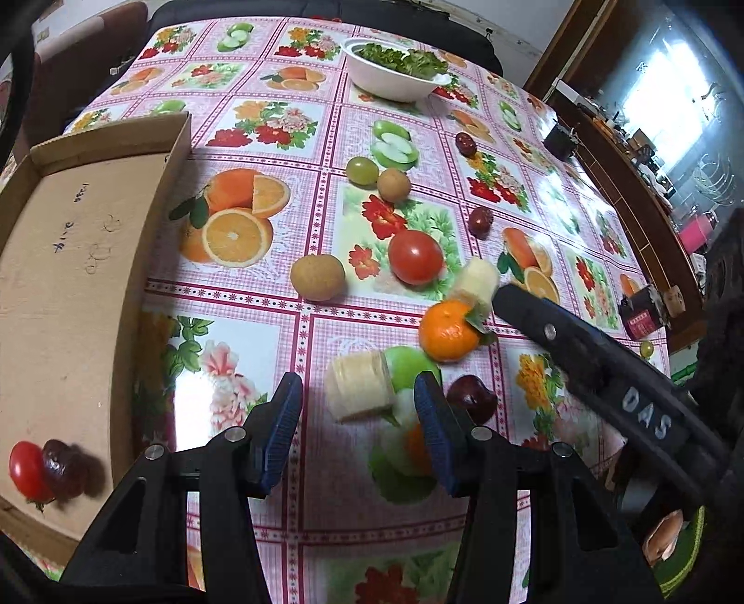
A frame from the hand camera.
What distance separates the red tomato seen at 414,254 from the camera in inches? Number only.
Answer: 6.3
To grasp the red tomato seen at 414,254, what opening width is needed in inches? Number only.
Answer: 1.3
